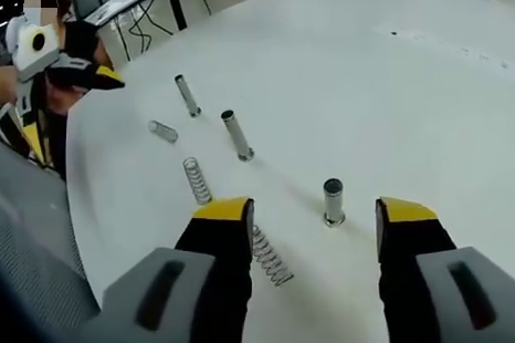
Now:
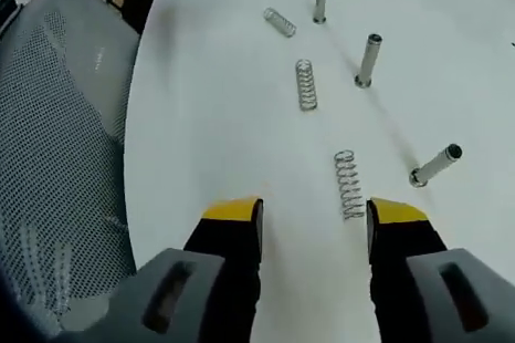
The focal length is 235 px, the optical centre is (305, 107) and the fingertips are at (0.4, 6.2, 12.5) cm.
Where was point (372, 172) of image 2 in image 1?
[287, 231]
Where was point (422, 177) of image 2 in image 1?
[335, 215]
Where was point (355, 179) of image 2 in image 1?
[268, 249]
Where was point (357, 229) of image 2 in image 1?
[291, 290]
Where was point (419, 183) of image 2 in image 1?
[336, 221]
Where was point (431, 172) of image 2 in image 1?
[337, 209]
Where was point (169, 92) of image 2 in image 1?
[101, 228]
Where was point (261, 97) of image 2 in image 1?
[166, 207]
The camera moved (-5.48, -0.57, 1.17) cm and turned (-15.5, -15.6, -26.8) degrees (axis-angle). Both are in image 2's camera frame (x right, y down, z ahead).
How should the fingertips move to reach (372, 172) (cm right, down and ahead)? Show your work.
Same point in image 1: (287, 231)
Lens distortion: too large to triangulate
Depth by eye: about 17.2 cm
Right of the camera: about 5.2 cm
Down from the camera: about 5.0 cm
From the fingertips = (right, down, depth) - fingertips = (5.2, 5.0, 17.2) - (0.4, 6.2, 12.5) = (4.8, -1.2, 4.7) cm
Between the fingers? no
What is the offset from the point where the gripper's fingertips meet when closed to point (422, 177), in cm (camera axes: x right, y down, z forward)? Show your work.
Same point in image 1: (335, 215)
Lens distortion: too large to triangulate
Depth by eye: about 15.7 cm
Right of the camera: about 8.9 cm
Down from the camera: about 5.3 cm
From the fingertips = (right, down, depth) - fingertips = (8.9, 5.3, 15.7) - (0.4, 6.2, 12.5) = (8.5, -0.9, 3.2) cm
Between the fingers? no
